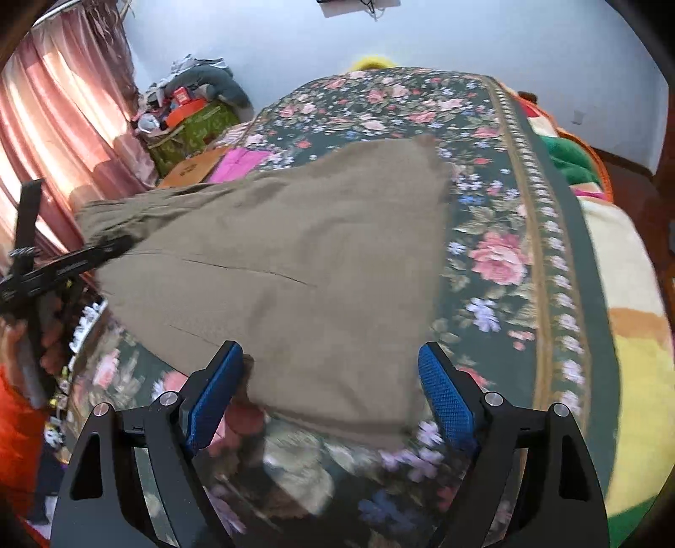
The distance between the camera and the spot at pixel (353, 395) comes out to 11.1 centimeters.
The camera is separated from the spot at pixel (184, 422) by 6.1 centimeters.
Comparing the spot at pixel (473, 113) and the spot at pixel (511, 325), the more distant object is the spot at pixel (473, 113).
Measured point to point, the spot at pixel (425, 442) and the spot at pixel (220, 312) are 13.1 centimeters apart.
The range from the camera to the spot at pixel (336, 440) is 10.1 centimeters.
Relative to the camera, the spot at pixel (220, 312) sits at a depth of 14.4 centimeters.
